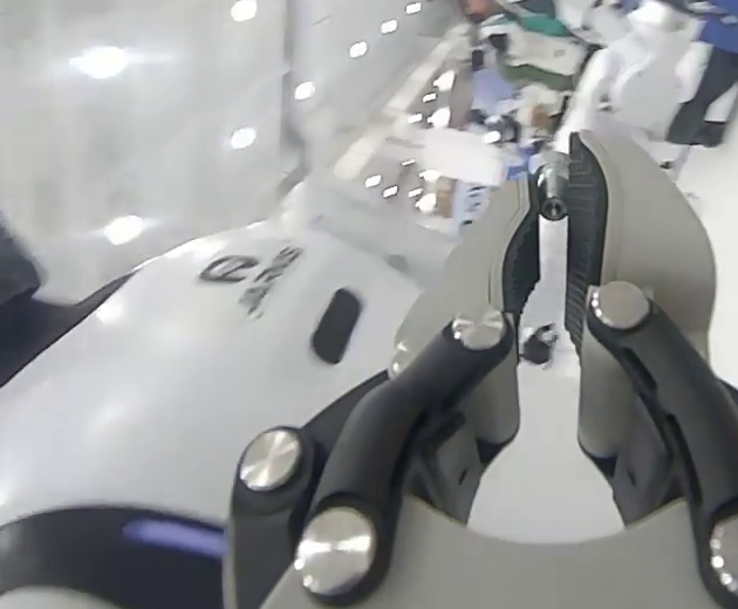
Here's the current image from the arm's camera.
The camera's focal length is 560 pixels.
Going by depth from the camera, is pixel (200,191) the nearer one relative to pixel (708,173)?
1: No
2: Yes
1
Taking pixel (296,25) as the reference, how far behind it is pixel (339,123) in depth?
1: 1.33 meters
2: 0.82 meters
1
What's the camera's distance to pixel (231,158)?
1: 1.84 meters
2: 5.38 meters
3: 3.76 meters
4: 2.63 meters
2
